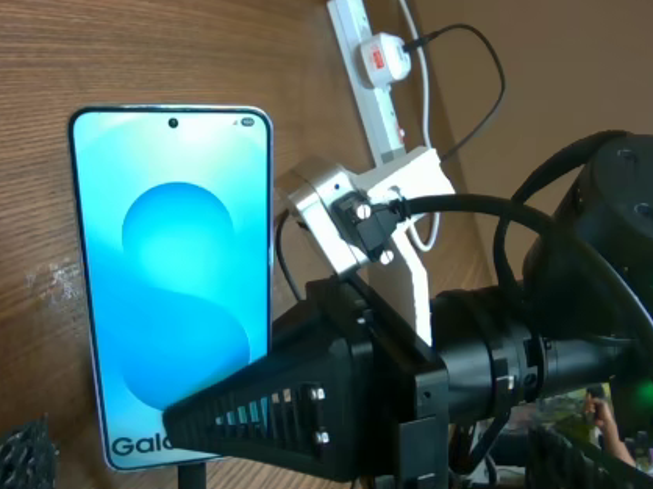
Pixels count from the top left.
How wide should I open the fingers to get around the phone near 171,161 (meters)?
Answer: about 0.064m
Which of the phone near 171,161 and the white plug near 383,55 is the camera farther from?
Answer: the white plug
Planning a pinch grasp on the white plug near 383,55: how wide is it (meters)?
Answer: about 0.046m
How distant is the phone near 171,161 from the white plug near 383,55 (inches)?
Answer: about 16.5in
